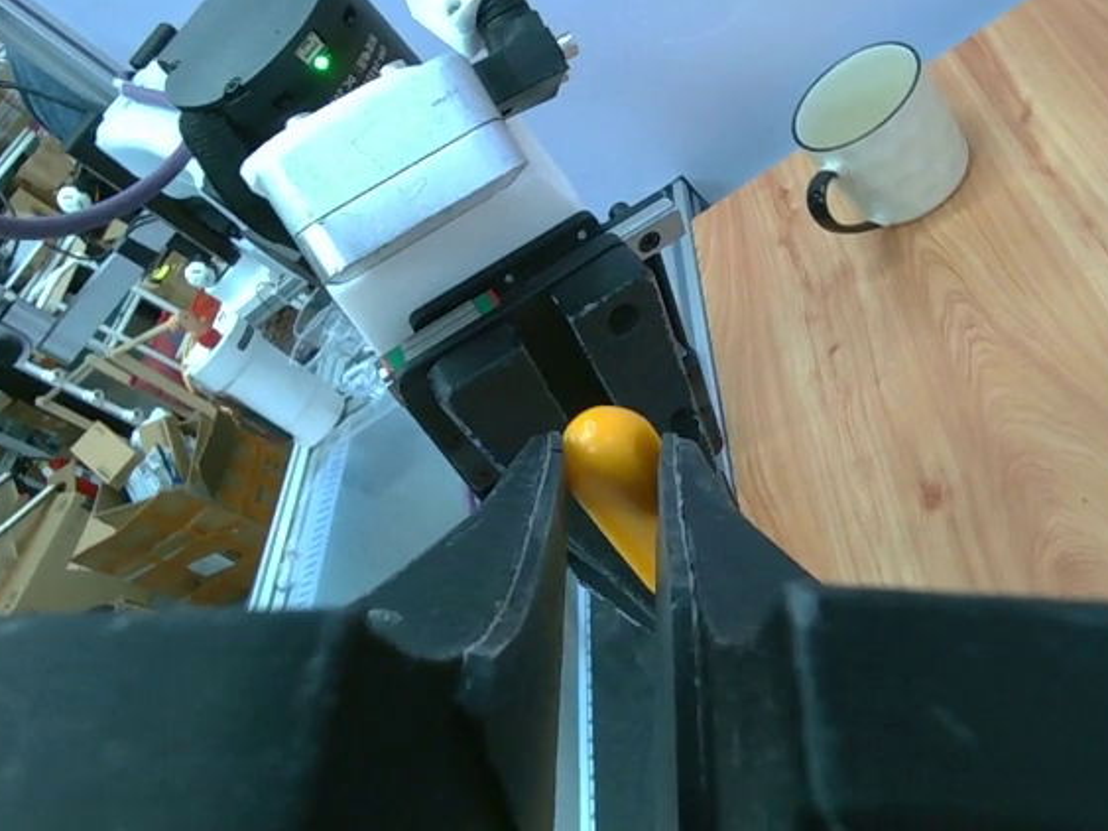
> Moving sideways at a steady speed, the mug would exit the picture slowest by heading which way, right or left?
Left
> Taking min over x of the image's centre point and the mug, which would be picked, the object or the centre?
The centre
